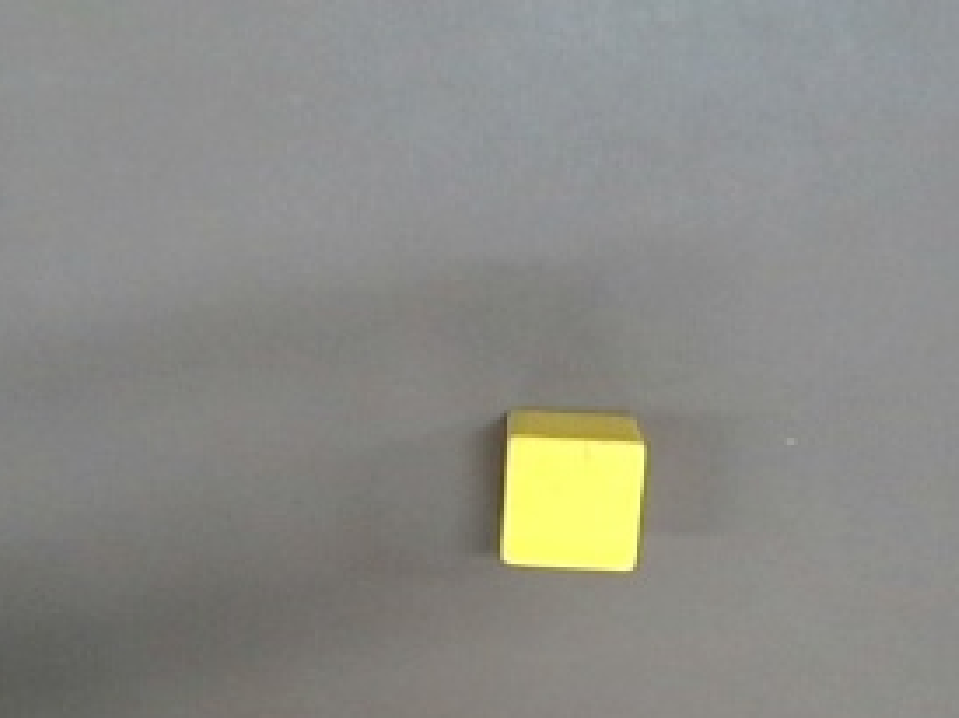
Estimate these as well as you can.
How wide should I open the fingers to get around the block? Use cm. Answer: approx. 5.3 cm
